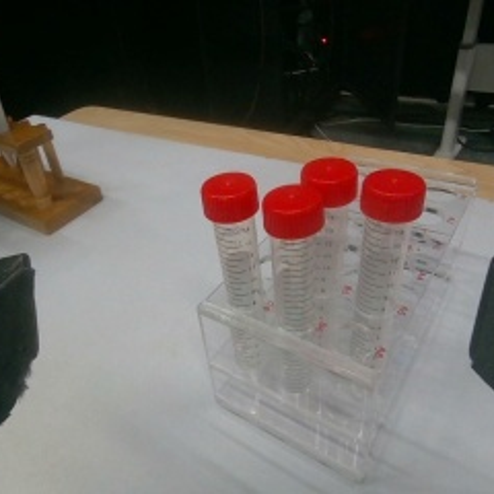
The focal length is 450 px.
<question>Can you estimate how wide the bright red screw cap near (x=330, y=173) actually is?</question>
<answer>About 1.9 centimeters.</answer>
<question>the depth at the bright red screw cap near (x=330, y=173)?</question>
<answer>About 16.3 centimeters.</answer>
